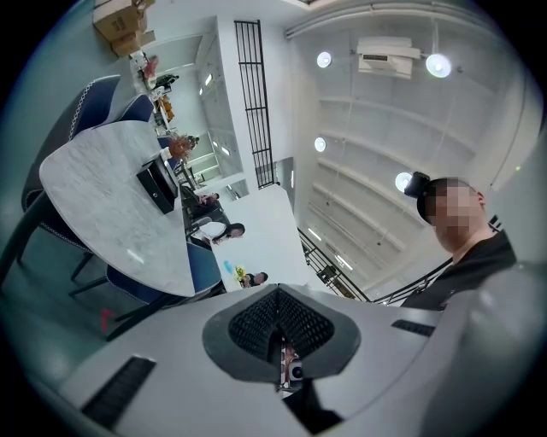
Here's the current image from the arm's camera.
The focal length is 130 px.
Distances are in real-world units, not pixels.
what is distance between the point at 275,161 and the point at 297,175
About 1.38 meters
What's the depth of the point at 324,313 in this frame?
About 0.06 meters
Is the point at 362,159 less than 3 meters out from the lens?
Nope
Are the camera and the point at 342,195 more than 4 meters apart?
Yep
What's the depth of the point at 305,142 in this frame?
About 4.86 meters
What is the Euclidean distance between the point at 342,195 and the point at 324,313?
About 6.40 meters
